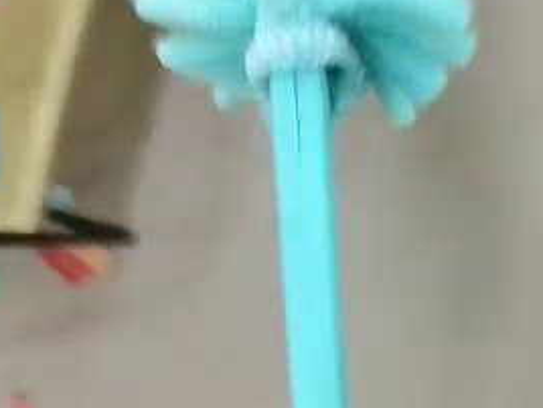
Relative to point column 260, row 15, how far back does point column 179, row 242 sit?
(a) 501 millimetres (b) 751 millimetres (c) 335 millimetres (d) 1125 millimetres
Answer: a
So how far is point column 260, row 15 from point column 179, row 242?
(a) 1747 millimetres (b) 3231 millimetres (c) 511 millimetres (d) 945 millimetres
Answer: c
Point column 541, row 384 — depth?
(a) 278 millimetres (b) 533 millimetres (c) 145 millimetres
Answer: b
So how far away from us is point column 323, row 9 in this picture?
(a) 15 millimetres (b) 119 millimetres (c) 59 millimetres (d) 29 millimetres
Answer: b
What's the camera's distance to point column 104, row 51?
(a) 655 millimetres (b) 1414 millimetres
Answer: a
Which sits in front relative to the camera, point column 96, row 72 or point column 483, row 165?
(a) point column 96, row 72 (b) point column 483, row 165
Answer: b
